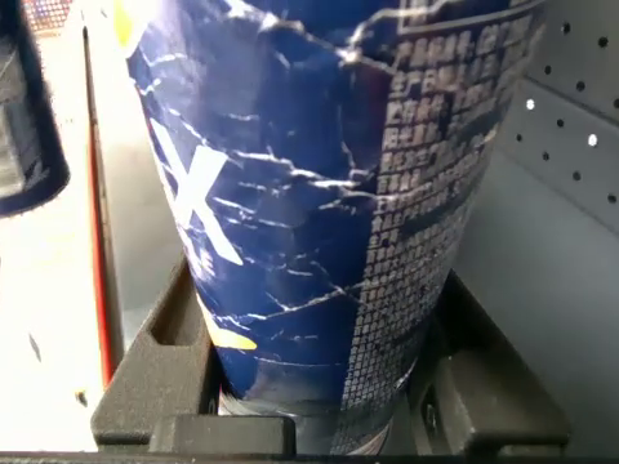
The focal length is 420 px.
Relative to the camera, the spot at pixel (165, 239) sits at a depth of 24.4 centimeters.
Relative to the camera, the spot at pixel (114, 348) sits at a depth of 19.2 centimeters.
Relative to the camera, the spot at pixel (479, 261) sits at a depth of 26.8 centimeters.
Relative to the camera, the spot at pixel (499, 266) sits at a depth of 26.0 centimeters.
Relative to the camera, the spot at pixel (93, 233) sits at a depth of 24.7 centimeters.
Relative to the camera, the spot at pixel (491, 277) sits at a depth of 25.7 centimeters.
